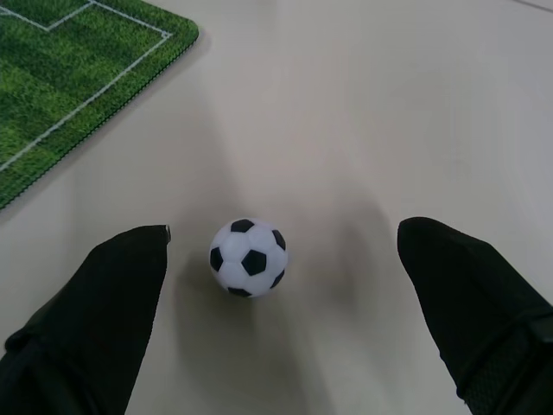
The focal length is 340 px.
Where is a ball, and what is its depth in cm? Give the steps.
Position in the image: (248, 256)
Edges: (209, 258), (288, 258)
Apparent size = 288 - 209 = 79 px
Actual size: about 2.3 cm
Depth = focal length * actual size / apparent size = 340 * 2.3 / 79 = 9.9 cm
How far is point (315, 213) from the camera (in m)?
0.126
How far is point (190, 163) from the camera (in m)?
0.131
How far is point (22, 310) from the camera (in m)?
0.098
